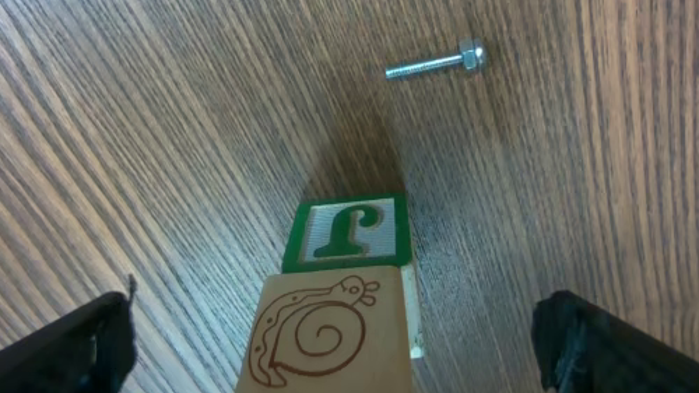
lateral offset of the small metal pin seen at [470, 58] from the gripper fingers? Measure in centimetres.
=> 2.9 centimetres right
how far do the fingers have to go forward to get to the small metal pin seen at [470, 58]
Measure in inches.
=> 1.1 inches
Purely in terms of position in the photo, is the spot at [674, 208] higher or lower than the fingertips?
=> higher
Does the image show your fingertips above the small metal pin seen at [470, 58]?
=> no
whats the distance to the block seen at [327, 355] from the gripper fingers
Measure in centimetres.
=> 1.7 centimetres
